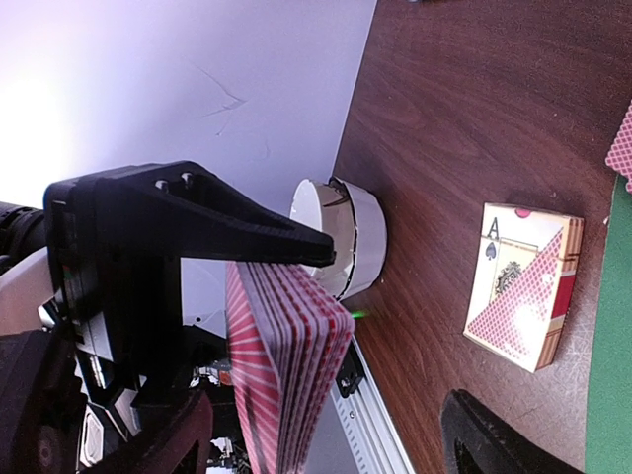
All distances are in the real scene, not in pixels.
Query: Let me check the distance from the spot at pixel (287,347) to the spot at pixel (583,60).
Result: 214 mm
Query: How far back from the lens is the spot at pixel (347,288)?
Result: 345 mm
Query: How long would a straight line from the spot at pixel (343,387) to the spot at pixel (450,44) be?
Result: 417 mm
Query: distance camera the spot at pixel (583,60)
Result: 136 mm
